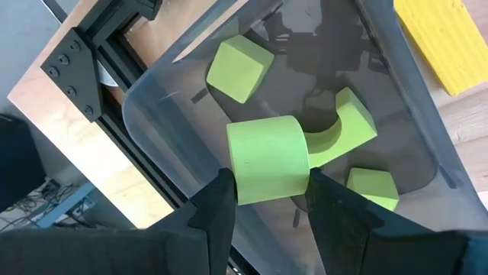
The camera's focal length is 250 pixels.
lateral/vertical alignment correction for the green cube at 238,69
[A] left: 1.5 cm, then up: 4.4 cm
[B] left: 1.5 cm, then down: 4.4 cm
A

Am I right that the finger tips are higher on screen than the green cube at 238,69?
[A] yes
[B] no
B

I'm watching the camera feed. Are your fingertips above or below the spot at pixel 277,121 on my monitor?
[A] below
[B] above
A

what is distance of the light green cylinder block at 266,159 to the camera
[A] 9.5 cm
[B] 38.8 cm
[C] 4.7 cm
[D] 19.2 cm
A

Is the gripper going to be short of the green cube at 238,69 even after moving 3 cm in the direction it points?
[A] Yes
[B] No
A

